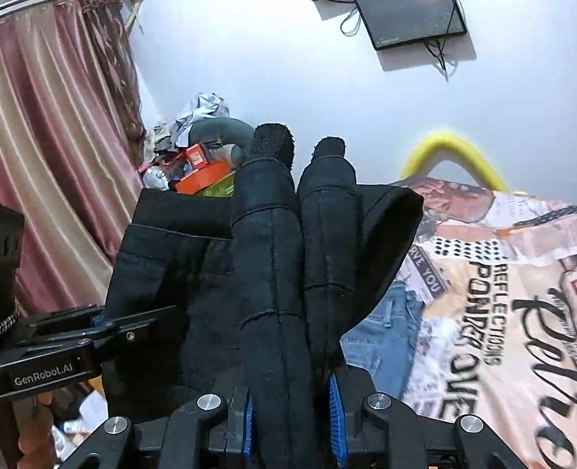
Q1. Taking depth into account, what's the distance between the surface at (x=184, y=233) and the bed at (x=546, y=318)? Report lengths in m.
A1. Approx. 0.418 m.

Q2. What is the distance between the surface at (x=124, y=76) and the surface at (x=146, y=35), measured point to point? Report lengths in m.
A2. Approx. 0.325 m.

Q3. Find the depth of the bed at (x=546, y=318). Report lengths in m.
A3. Approx. 0.277 m.

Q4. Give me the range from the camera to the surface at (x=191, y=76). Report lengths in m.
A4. Approx. 1.627 m.

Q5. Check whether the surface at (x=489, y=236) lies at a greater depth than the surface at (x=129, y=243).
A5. Yes.

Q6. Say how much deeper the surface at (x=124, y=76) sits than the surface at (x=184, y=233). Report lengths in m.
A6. Approx. 1.461 m.

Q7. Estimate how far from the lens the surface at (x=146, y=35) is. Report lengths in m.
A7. Approx. 1.596 m.

